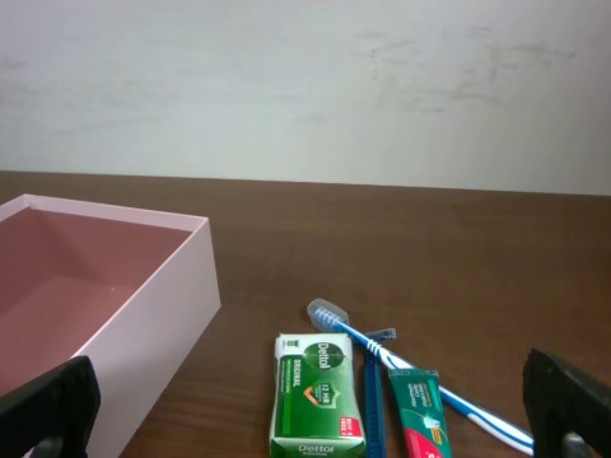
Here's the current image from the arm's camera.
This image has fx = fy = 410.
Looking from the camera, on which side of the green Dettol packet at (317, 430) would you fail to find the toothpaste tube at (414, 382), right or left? left
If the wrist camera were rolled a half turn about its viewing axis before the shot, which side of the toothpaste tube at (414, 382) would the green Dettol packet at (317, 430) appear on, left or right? right
